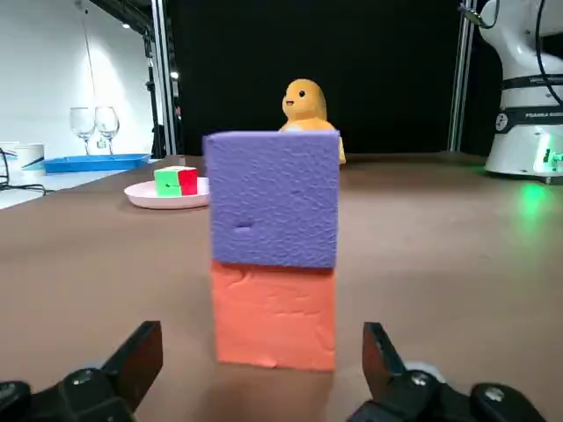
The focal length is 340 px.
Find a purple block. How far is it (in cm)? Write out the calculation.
Position in the image: (273, 179)
Edge pixels: (271, 132), (271, 265)
Span in pixels = 265 - 132 = 133 px
Actual span ~ 6.2 cm
Distance = focal length * actual span / span in pixels = 340 * 6.2 / 133 = 15.8 cm
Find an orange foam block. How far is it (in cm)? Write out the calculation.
Position in the image: (274, 312)
Edge pixels: (214, 312), (334, 320)
Span in pixels = sqrt((334 - 214)**2 + (320 - 312)**2) = 120 px
Actual span ~ 6.2 cm
Distance = focal length * actual span / span in pixels = 340 * 6.2 / 120 = 17.6 cm
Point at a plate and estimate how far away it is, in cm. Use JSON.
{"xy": [153, 201], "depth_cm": 51.8}
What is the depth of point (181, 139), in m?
1.390
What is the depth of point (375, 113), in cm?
136.3
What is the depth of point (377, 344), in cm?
11.7
